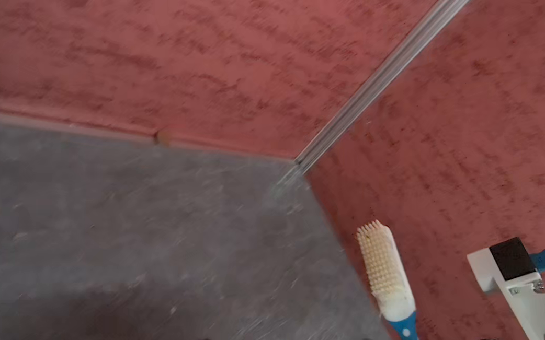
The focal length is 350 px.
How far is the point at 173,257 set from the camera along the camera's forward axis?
51.9cm

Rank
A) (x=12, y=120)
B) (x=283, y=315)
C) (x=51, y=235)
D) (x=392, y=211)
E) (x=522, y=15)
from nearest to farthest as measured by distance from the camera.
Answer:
(x=51, y=235) < (x=12, y=120) < (x=283, y=315) < (x=522, y=15) < (x=392, y=211)

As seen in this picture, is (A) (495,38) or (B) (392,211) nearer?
(A) (495,38)

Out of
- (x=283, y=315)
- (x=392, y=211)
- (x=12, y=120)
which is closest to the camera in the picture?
(x=12, y=120)

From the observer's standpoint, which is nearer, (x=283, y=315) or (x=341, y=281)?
(x=283, y=315)

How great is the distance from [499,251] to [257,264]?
39.2 centimetres

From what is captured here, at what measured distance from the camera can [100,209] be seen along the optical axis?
49.2 cm

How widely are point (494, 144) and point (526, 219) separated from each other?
14.2 centimetres

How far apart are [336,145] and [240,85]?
35.4cm

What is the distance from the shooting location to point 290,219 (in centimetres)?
75.6

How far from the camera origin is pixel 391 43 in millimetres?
780

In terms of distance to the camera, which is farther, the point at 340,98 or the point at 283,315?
the point at 340,98

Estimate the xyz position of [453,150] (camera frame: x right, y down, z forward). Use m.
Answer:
(0.381, -0.038, 0.726)

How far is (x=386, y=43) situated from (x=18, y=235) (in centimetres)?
73.5

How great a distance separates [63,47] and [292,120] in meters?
0.49

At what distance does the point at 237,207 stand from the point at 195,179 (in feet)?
0.30

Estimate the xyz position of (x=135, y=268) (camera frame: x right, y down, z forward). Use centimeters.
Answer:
(-17.8, 12.1, 47.1)

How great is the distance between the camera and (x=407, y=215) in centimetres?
78.8

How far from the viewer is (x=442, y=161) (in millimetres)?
740

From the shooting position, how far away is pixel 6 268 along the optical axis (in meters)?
0.38

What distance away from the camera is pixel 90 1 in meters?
0.45

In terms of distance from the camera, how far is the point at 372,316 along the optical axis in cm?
72.8

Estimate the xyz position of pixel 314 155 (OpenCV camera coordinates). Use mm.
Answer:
(116, -37, 965)
